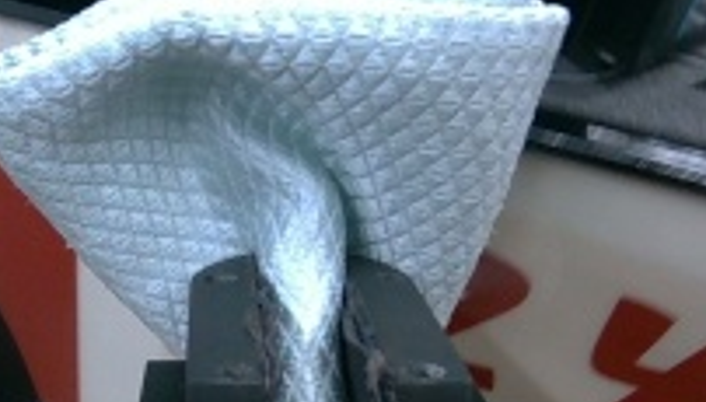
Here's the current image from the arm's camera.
**Which one is farther, camera-wise: the spot at pixel (686, 19) or the spot at pixel (616, 228)? Reply in plain English.**
Looks like the spot at pixel (686, 19).

**I want to know how far the spot at pixel (470, 99) is from the camera. Reply in plain English.**
Approximately 8.7 cm.

**Which is the more faraway one, the spot at pixel (585, 61) or the spot at pixel (344, 309)? Reply in plain English.**
The spot at pixel (585, 61).

**Estimate the camera's range to the spot at pixel (211, 57). Reply in plain English.**
It's 8.4 cm away.

**how about the spot at pixel (256, 375), is it farther than 4 cm from the camera**
Yes

**From the spot at pixel (344, 309), how far is the spot at pixel (585, 61)? Reply in plain English.**
Just about 162.7 cm.

